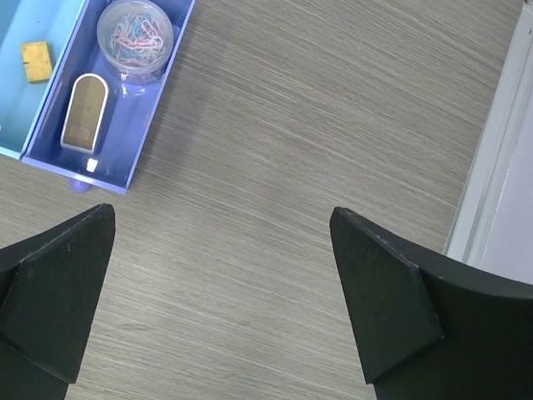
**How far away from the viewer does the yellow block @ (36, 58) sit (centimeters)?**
31.9cm.

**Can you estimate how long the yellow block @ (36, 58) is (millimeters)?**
33mm.

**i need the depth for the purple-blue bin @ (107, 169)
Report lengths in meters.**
0.342m.

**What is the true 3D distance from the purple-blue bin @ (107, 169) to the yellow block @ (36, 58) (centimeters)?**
11.2cm.

